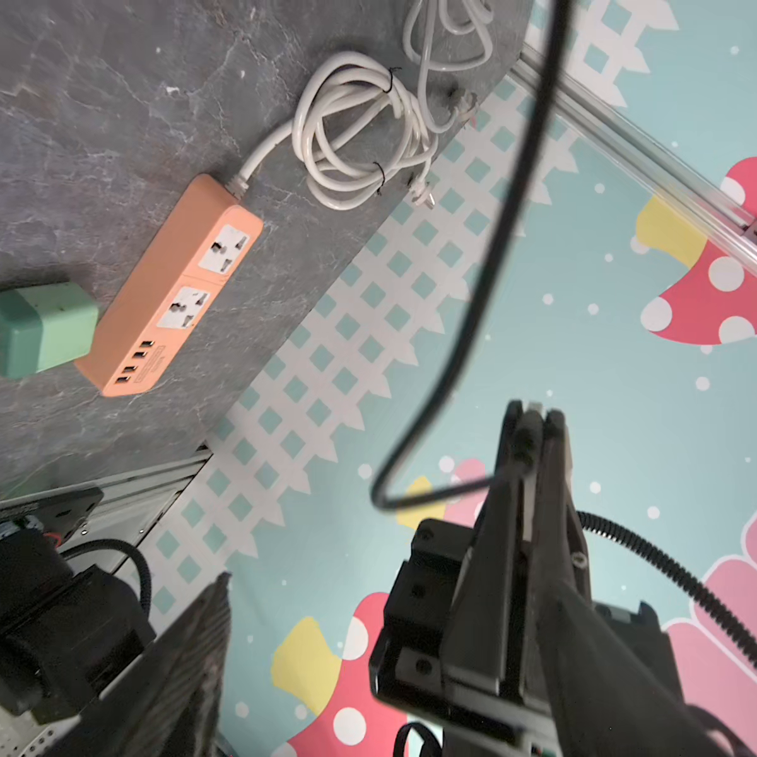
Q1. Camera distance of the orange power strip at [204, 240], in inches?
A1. approximately 10.8 inches

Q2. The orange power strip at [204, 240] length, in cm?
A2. approximately 15.6 centimetres

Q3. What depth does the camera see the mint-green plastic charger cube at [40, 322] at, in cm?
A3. approximately 22.3 centimetres

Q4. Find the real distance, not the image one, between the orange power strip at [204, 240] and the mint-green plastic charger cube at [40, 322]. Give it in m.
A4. approximately 0.099 metres

